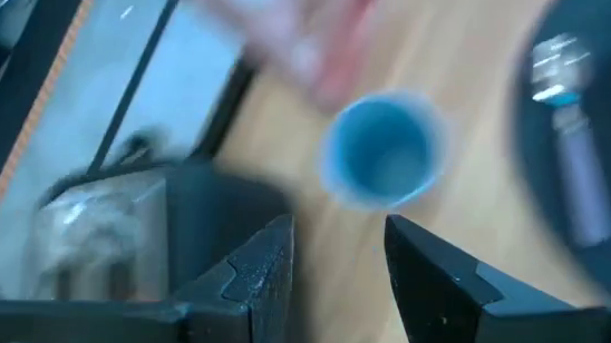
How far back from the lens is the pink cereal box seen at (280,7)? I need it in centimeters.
Around 24.9 cm
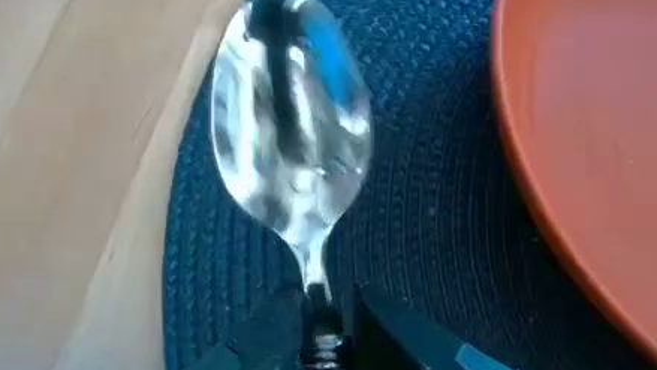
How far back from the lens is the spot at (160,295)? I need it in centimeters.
Around 13.3 cm
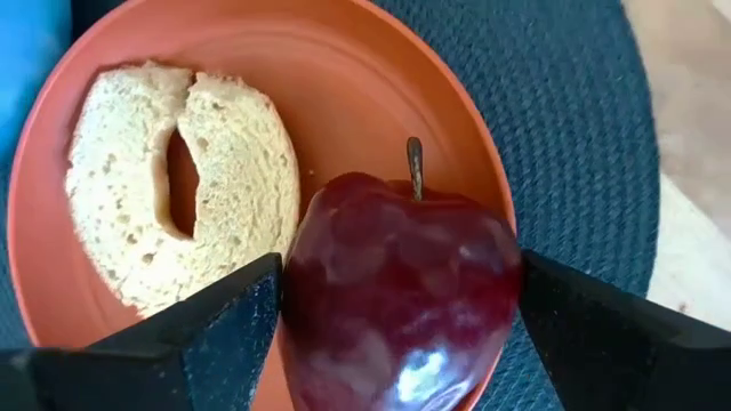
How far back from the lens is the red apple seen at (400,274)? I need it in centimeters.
Around 8.4 cm
